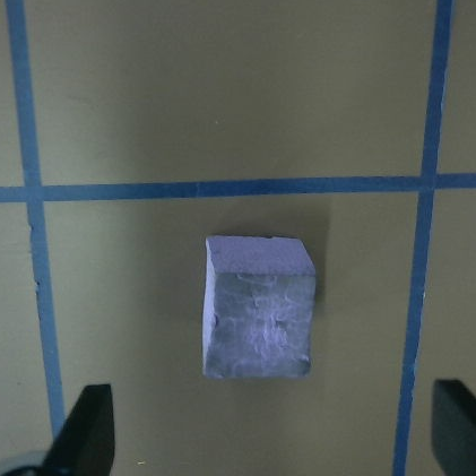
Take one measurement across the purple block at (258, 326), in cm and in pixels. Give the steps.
True size ≈ 8.1 cm
Opposite edges: (257, 377), (260, 238)
Size in pixels = √((260 - 257)² + (377 - 238)²) = 139 px
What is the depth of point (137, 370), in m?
0.350
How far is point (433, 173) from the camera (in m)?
0.325
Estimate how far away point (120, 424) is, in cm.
36.1
